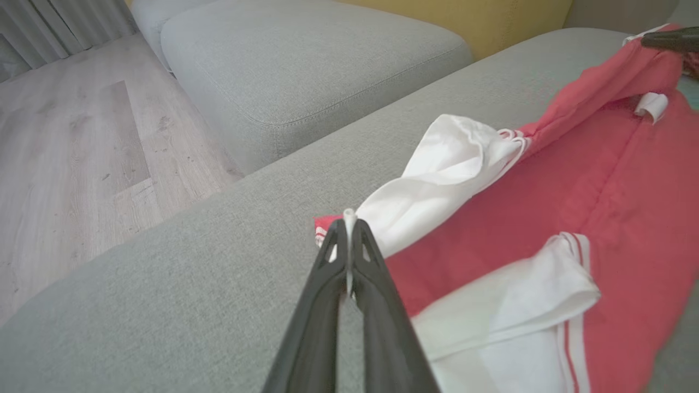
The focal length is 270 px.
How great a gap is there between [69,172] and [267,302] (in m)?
1.344

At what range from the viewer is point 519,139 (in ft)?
0.498

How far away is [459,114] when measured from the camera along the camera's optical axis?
31.3cm

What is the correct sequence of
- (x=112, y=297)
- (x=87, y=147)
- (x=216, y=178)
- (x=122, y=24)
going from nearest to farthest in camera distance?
1. (x=112, y=297)
2. (x=216, y=178)
3. (x=87, y=147)
4. (x=122, y=24)

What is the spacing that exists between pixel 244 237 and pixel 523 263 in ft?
0.719

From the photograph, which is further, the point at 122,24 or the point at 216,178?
the point at 122,24

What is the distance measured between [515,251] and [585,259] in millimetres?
40

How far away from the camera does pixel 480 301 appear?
168mm

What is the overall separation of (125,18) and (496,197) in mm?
3573

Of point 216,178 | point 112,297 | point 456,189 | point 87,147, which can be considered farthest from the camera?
point 87,147

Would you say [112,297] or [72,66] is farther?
[72,66]

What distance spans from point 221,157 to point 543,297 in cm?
100.0

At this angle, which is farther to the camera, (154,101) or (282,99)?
(154,101)

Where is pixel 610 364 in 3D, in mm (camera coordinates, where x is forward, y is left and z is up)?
(137, -143, -86)

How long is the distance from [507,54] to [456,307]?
0.474 m

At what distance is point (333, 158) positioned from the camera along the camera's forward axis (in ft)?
0.978

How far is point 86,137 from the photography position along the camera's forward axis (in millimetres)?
1170

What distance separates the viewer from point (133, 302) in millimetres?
211

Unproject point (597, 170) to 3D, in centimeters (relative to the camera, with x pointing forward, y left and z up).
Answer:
(22.8, -22.0, 3.3)

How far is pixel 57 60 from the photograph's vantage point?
7.236 feet

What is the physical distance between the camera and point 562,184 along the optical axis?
8.82 inches

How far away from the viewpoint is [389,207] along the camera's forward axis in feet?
0.452

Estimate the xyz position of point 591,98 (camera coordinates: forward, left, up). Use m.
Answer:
(0.229, -0.217, 0.099)
